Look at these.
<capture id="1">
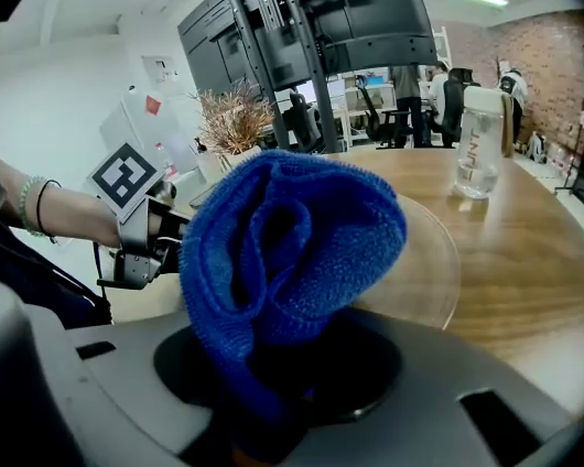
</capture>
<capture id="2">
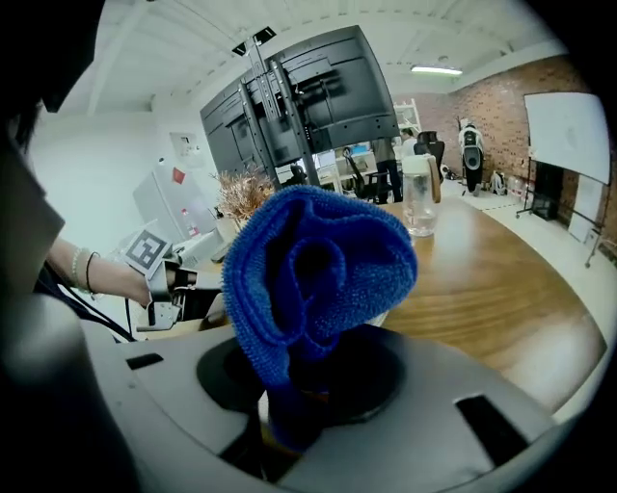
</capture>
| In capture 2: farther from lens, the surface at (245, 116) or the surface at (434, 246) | the surface at (245, 116) |
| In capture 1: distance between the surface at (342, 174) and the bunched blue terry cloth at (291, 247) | 43 millimeters |
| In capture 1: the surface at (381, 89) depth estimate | 1937 millimeters |
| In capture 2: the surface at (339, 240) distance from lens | 69 millimeters |
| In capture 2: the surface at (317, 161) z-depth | 2384 millimeters |
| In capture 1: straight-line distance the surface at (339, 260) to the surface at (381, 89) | 3274 millimeters |
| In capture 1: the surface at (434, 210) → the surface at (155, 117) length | 1826 millimeters |
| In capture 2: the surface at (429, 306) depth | 143 millimeters |
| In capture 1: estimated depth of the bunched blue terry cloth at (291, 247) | 84 millimeters |
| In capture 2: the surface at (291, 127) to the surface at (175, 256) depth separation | 416 millimeters |
